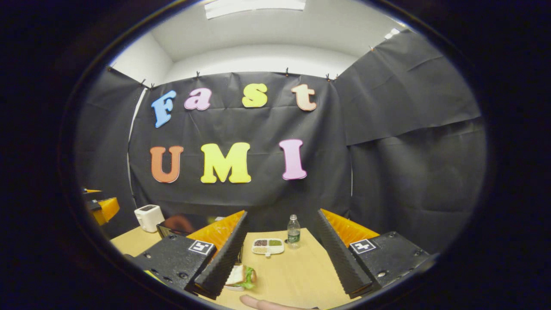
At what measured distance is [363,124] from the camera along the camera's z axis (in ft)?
2.67

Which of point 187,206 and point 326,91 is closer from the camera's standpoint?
point 187,206

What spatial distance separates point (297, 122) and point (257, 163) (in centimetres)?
46.4

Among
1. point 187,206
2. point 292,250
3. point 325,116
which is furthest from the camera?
point 325,116

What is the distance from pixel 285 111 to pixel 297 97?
0.19 metres

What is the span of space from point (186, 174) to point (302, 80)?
4.225 ft

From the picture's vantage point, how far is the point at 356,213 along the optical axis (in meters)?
0.87

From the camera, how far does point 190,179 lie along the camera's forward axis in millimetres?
828

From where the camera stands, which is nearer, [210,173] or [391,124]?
[391,124]

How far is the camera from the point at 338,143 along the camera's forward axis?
1031mm

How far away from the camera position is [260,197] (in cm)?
89.9

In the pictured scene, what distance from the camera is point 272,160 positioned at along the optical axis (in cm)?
95.2

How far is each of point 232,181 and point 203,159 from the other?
27.8 centimetres

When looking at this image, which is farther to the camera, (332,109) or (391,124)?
(332,109)

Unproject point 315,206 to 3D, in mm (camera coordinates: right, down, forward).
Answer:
(283, 413, 949)

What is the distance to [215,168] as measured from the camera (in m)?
0.89

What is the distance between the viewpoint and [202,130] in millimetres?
903

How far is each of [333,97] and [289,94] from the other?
0.40 metres

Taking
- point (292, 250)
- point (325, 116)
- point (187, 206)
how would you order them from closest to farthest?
1. point (292, 250)
2. point (187, 206)
3. point (325, 116)

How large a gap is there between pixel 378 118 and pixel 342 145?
0.42 m

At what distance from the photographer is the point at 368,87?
0.68m

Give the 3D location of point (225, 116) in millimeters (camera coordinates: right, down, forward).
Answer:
(-382, -353, 940)

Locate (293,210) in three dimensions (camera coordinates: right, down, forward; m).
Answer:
(0.118, 0.424, 0.924)
